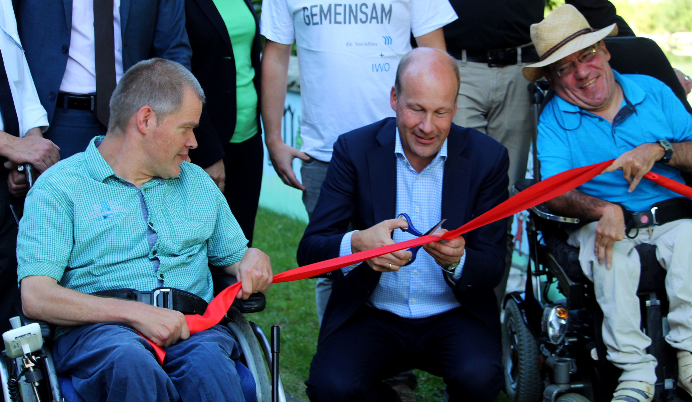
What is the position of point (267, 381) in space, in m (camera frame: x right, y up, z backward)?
(-0.28, -0.64, -2.28)

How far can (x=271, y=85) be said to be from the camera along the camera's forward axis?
376 centimetres

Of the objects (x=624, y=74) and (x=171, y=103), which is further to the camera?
(x=624, y=74)

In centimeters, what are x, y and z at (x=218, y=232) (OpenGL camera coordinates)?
(-54, -13, -271)

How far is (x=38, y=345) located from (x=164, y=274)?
552mm

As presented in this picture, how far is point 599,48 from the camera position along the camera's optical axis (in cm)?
334

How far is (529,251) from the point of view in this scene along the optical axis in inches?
143

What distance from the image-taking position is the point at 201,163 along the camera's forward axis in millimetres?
3260

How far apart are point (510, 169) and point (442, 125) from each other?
4.48 ft

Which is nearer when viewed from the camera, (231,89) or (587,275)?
(587,275)

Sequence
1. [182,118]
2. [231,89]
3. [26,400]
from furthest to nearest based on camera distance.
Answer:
[231,89] > [182,118] > [26,400]

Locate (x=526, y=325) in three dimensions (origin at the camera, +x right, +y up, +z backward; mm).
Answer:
(963, -664, -3393)

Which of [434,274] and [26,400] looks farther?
[434,274]

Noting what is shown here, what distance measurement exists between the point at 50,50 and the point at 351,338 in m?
1.88

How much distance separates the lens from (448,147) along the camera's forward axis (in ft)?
9.74

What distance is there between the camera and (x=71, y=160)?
2.46 metres

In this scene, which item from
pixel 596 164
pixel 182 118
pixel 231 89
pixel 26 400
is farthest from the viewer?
pixel 231 89

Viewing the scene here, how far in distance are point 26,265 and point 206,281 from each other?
2.27 feet

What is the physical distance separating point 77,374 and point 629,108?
9.22ft

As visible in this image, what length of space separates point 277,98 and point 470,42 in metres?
1.21

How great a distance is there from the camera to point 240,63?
143 inches

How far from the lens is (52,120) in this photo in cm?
294

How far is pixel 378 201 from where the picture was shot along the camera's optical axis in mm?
2918
